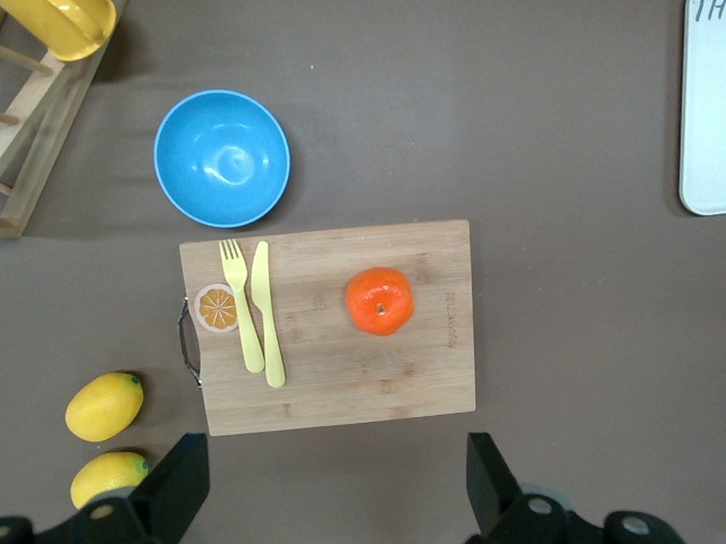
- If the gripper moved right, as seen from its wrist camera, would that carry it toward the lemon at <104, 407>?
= no
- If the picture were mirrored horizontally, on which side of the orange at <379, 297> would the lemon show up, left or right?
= right
